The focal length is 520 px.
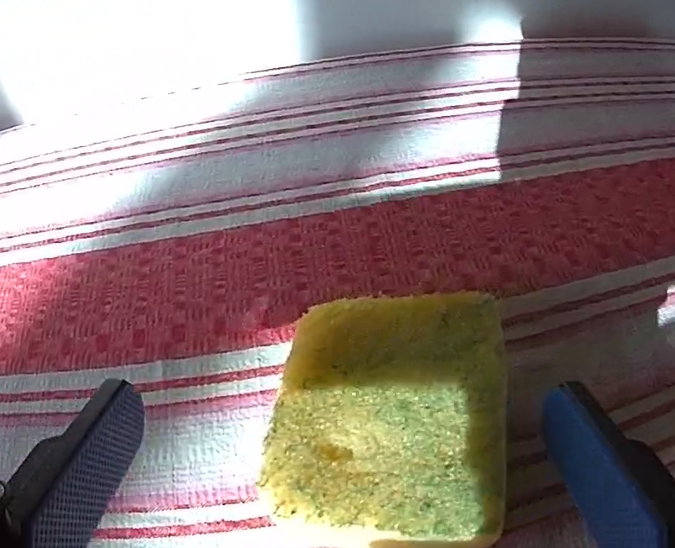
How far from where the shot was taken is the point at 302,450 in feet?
0.365

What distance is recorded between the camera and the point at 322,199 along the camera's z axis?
19.7 centimetres

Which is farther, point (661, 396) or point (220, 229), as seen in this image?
point (220, 229)

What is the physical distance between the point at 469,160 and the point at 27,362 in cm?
18.9

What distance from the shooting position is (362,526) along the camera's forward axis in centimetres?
9.9

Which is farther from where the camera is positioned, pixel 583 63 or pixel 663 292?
pixel 583 63

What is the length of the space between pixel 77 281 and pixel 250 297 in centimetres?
6.9

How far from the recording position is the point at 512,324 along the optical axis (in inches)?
6.27

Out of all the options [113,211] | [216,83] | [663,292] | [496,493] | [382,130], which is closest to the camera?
[496,493]

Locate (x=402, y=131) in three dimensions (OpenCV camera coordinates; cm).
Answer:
(2.9, -6.3, 22.1)

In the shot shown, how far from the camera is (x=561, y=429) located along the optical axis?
10.2 cm

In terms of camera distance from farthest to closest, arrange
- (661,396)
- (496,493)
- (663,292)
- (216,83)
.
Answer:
(216,83), (663,292), (661,396), (496,493)

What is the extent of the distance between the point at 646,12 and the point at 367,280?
0.936 ft

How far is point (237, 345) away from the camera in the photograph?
0.159 m

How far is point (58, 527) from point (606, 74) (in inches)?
12.30

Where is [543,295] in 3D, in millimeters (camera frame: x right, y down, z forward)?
(69, 8, 165)

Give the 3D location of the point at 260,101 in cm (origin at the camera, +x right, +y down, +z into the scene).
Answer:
(-3.8, -8.4, 24.1)

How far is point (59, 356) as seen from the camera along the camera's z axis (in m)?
0.158

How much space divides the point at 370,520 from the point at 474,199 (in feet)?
0.433

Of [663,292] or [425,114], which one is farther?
[425,114]

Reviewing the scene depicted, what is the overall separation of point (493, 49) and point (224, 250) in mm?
196

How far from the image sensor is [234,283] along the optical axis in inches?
6.86

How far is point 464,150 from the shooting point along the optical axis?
21.2cm
